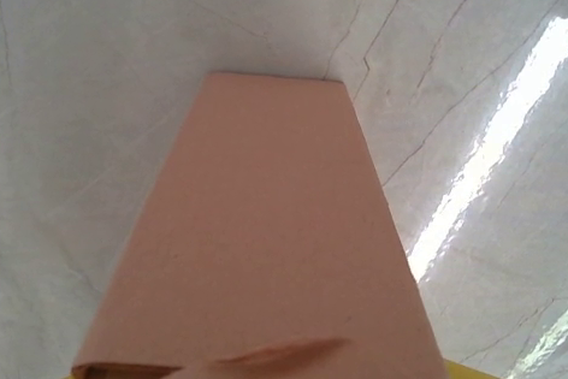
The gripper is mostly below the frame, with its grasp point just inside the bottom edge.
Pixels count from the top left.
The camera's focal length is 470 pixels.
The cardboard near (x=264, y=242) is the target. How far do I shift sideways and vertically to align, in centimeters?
0.2 left and 3.2 up
